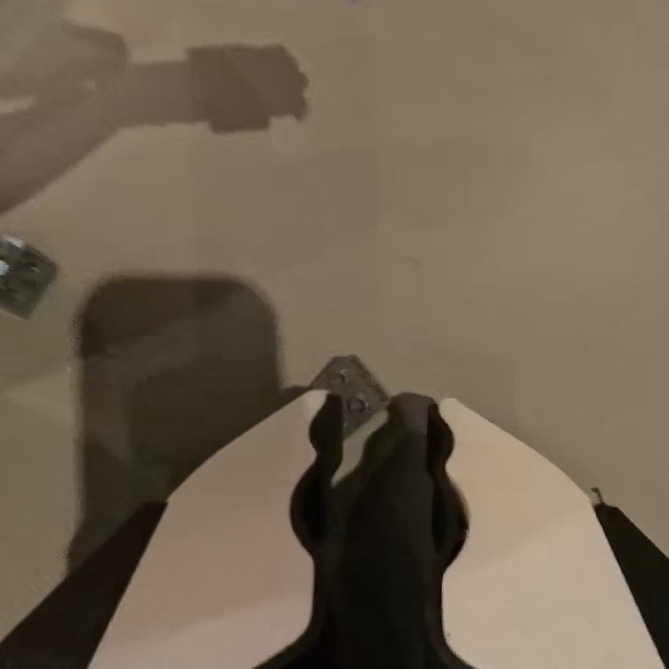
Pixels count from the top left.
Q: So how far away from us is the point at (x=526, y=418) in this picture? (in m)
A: Somewhere near 0.150 m.
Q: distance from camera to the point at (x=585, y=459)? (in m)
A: Looks like 0.147 m.
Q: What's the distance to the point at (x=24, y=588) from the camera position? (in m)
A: Depth: 0.134 m.
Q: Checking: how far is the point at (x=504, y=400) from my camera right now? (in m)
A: 0.152 m from the camera.
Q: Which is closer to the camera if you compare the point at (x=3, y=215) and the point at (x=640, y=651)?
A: Looks like the point at (x=640, y=651).
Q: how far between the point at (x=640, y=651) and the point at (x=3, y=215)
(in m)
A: Approximately 0.172 m.
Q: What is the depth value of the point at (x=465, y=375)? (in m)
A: The camera is 0.154 m from the point at (x=465, y=375).
